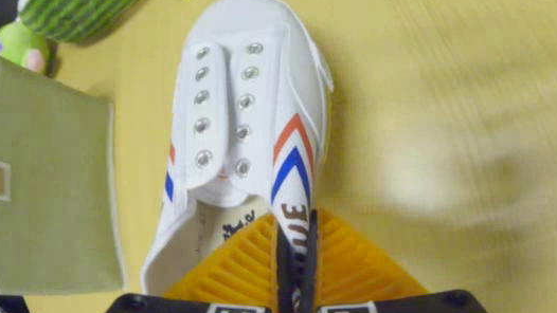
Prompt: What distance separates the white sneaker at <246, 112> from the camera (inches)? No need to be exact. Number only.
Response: 6

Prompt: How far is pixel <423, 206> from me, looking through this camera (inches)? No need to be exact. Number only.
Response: 8

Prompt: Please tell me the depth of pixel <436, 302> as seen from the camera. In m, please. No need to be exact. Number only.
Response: 0.08

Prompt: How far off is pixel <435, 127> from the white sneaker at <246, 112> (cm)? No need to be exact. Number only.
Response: 12

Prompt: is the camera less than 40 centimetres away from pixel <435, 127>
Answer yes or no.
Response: yes

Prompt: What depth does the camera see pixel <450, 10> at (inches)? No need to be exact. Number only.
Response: 8

